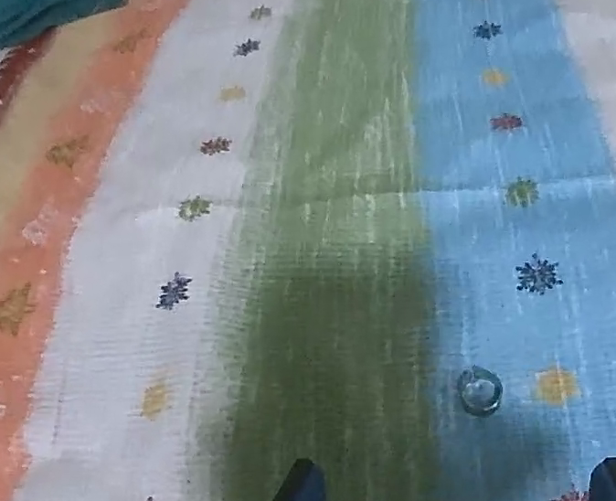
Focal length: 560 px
Q1. how much further back is the spot at pixel 58,159 compared to the spot at pixel 578,394
A1. 19.1 centimetres

Q2. how much further back is the spot at pixel 46,62 compared to the spot at pixel 452,176
A2. 22.6 centimetres

Q3. Tell me the distance from the camera to the spot at pixel 120,274.
A3. 31.5 centimetres

Q4. depth from camera for the spot at pixel 574,186
A4. 28.5 centimetres

Q5. Say the depth of the spot at pixel 35,373.
A5. 29.1 centimetres

Q6. How far from the spot at pixel 578,394 is the spot at pixel 58,159?
A6. 39.4 centimetres

Q7. how far the spot at pixel 574,186 from the spot at pixel 46,62
A7. 52.7 centimetres

